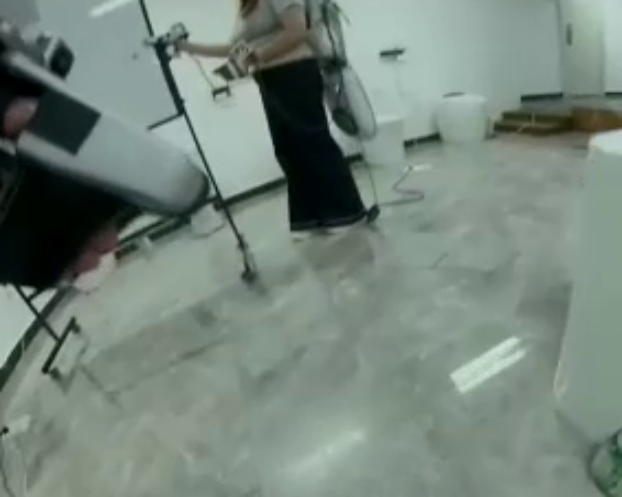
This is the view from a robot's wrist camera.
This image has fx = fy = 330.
Of the surface at <616, 141> and the surface at <317, 381>, which one is farther from the camera?
Answer: the surface at <317, 381>
depth from camera for the surface at <181, 476>
I need it in centimetres.
Answer: 76.8 centimeters
Compare the depth of the surface at <179, 350> and the surface at <546, 108>. Which is farther?
Answer: the surface at <546, 108>
For this image, determine the depth of the surface at <451, 119>. I need it in centimetres.
Answer: 344.4 centimeters
How far is the surface at <616, 141> located from the surface at <317, 381>, in centimetres?
Answer: 89.6 centimeters
Give me the range from the camera to the surface at <521, 493>. I need it in centimetres.
Answer: 42.9 centimeters
